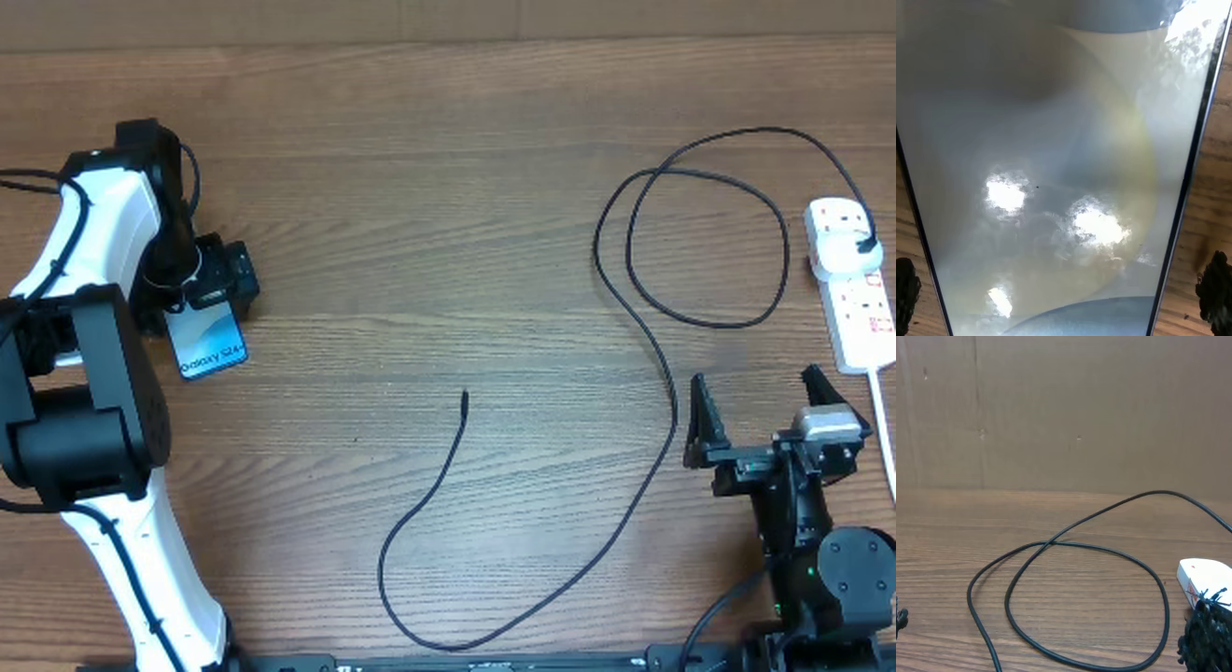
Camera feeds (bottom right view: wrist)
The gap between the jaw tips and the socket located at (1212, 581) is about 29 centimetres.
